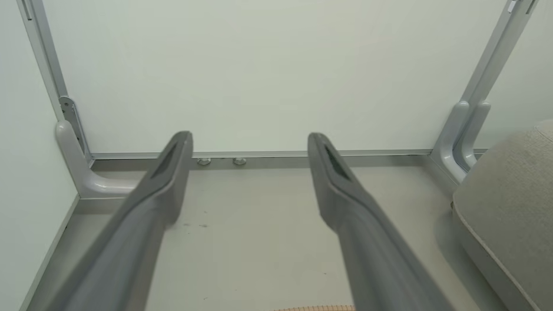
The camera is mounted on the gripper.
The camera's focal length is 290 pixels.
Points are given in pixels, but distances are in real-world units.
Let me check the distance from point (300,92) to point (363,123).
20.2 cm
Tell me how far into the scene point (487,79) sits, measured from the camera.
75.4 cm
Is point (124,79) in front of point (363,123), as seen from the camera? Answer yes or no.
yes
